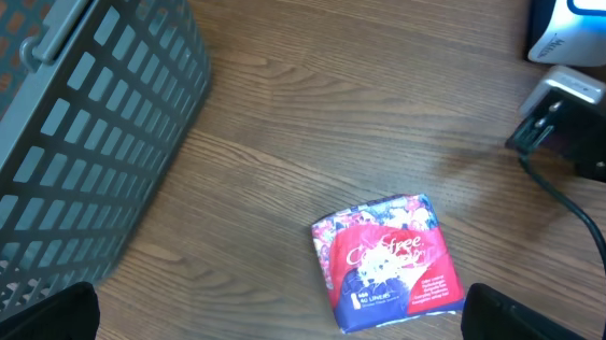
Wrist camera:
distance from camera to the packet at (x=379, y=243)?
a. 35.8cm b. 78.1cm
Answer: a
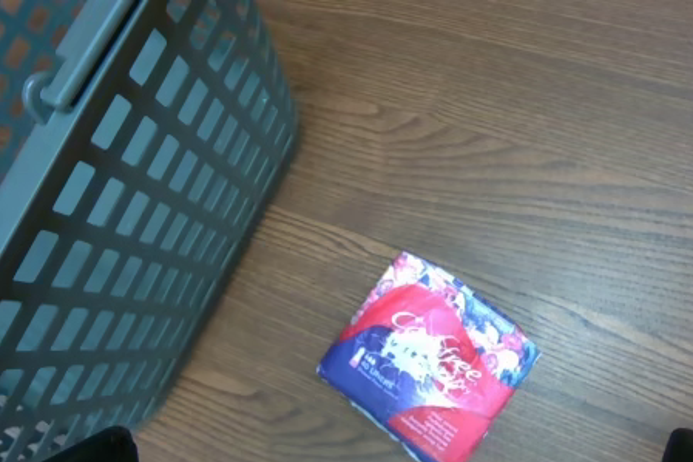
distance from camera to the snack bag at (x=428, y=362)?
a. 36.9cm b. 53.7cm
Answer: a
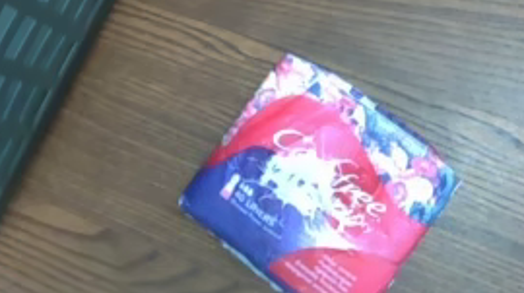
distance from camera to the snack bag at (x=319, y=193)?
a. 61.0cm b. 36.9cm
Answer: b
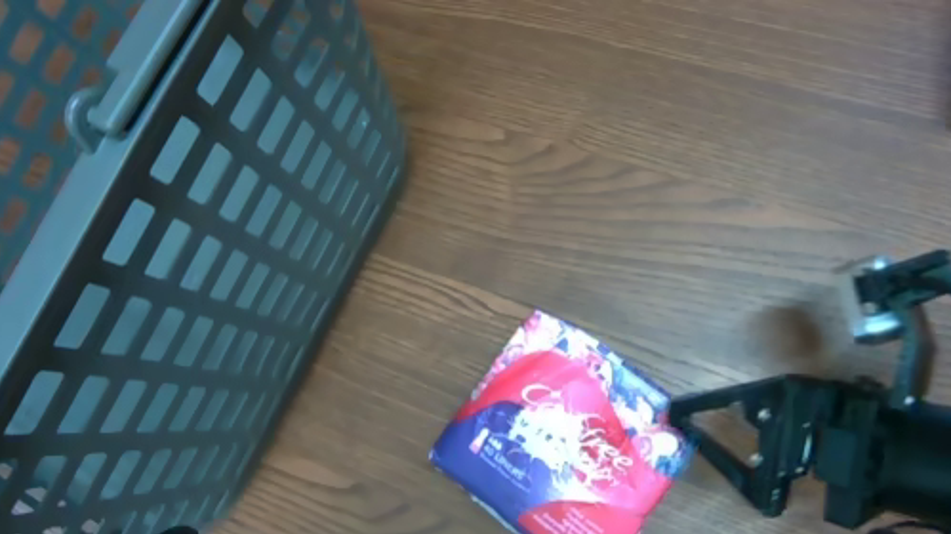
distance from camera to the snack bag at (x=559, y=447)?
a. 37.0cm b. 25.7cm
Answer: a
